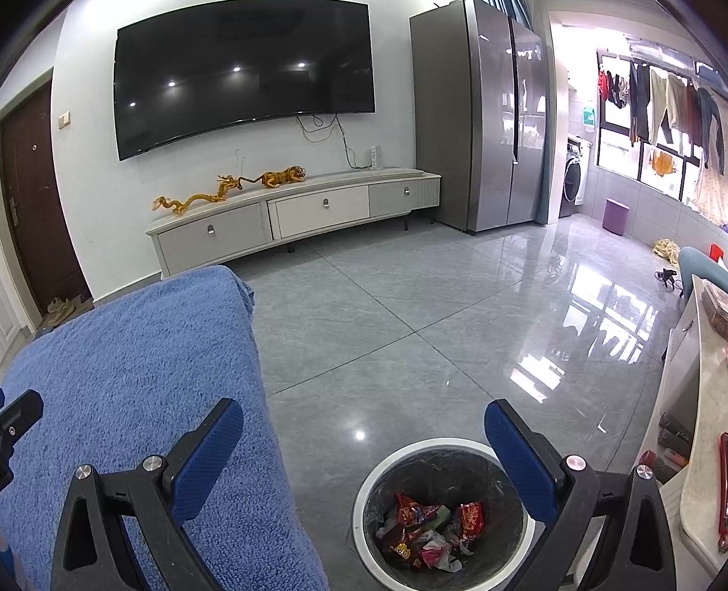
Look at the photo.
Q1. Give the pixel coordinates of the grey tiled floor.
A1. (416,331)

Q2. From where this photo was taken, how far away is the point at (347,310)? Use meters.
A2. 1.159 meters.

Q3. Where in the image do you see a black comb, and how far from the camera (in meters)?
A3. I don't see the black comb anywhere in the frame.

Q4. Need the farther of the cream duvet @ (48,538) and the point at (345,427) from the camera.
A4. I don't see any cream duvet in this image.

Q5. Any trash in view? Yes or no?
A5. Yes

